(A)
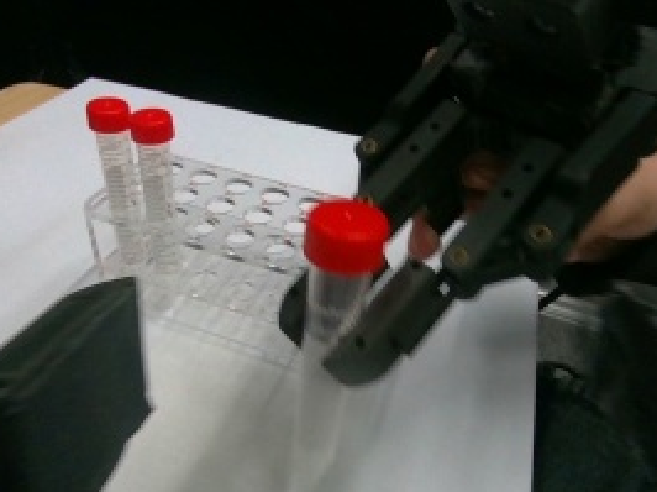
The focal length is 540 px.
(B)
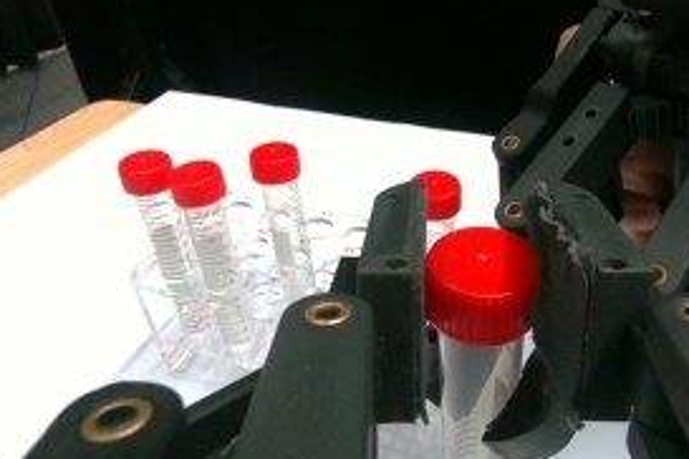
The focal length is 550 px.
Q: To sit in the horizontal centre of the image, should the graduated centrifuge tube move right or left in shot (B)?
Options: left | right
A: left
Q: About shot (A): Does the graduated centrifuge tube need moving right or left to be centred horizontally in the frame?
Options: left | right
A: right
